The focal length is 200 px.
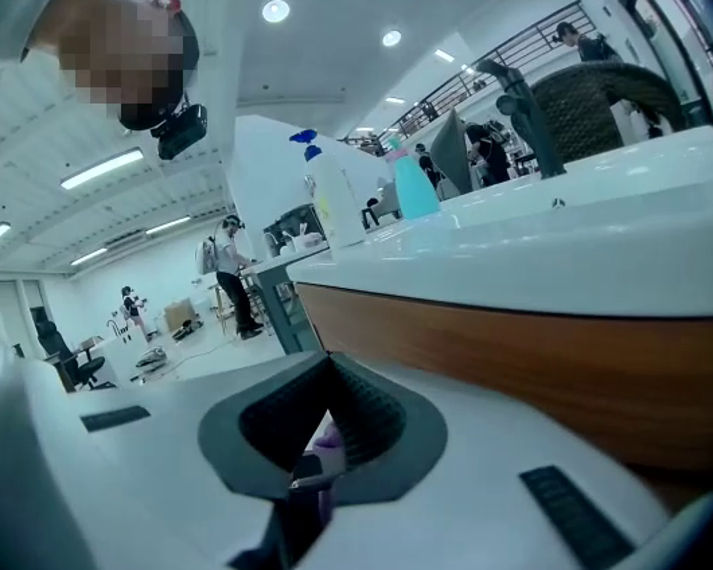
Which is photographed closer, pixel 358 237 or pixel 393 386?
pixel 393 386

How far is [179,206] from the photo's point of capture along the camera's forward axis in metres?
3.079

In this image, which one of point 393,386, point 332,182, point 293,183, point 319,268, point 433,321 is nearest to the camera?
point 393,386

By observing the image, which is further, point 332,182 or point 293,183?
point 293,183

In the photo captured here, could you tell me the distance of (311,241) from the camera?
971mm

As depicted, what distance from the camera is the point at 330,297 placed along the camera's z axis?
0.202 meters

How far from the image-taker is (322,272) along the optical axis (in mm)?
192

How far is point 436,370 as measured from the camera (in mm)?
114

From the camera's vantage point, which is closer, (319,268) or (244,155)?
(319,268)

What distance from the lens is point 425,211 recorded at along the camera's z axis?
0.376 m

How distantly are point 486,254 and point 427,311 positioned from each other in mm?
42

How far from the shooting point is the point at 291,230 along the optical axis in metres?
2.508

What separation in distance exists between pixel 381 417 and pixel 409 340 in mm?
56

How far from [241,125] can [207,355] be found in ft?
11.680

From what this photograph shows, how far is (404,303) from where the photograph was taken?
114 mm

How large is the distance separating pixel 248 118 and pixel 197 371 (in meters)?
3.932

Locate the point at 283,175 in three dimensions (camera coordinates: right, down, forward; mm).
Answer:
(-1215, -1830, 2936)

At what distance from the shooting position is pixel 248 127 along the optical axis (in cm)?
249.6

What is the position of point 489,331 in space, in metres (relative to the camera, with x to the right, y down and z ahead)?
(0.054, 0.020, 0.077)

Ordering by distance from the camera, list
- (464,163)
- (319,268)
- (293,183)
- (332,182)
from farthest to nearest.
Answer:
(293,183) → (464,163) → (332,182) → (319,268)

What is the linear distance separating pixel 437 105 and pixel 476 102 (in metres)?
1.143

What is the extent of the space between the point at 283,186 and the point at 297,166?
1.862 ft

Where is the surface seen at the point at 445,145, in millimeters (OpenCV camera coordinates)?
(334, -481, 597)
